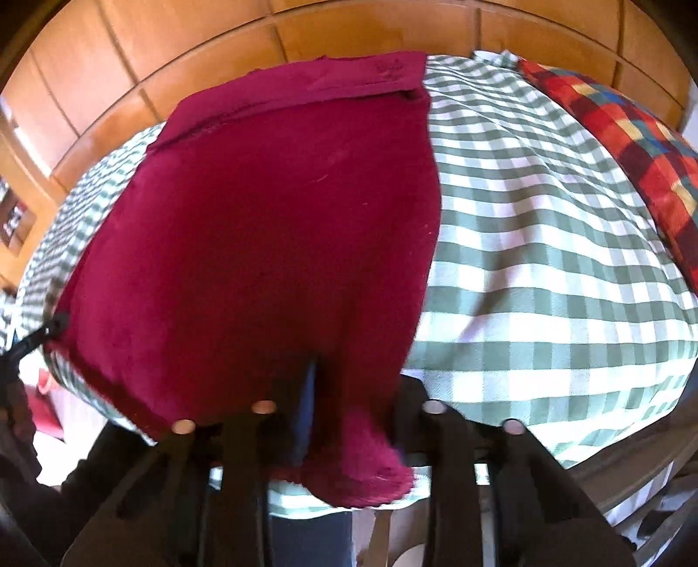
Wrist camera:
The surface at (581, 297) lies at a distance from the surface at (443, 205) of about 10 centimetres.
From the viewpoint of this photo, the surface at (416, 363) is 12 centimetres away.
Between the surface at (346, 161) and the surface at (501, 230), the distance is 12 centimetres.
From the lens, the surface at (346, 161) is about 18 centimetres away.
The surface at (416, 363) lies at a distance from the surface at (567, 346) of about 8 centimetres.
